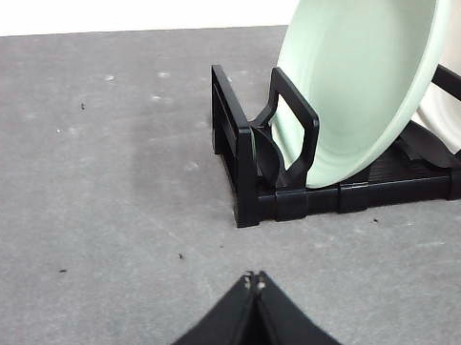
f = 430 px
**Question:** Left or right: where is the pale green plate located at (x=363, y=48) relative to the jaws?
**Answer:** From what I can see, right.

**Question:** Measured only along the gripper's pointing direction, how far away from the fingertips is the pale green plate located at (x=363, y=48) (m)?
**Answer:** 0.223 m or so.

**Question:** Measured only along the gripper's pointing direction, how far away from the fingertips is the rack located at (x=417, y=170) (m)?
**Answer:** Around 0.222 m to go.

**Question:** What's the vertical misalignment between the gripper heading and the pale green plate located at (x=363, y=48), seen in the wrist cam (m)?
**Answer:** Move 0.064 m up.

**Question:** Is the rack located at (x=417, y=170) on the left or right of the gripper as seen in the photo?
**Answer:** Pretty sure it's right.

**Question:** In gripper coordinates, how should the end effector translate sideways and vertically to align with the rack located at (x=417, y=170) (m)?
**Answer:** The gripper should go 0.132 m right and 0.029 m down.

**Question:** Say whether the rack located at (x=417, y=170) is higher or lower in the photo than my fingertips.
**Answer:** The rack located at (x=417, y=170) is higher in the photo.

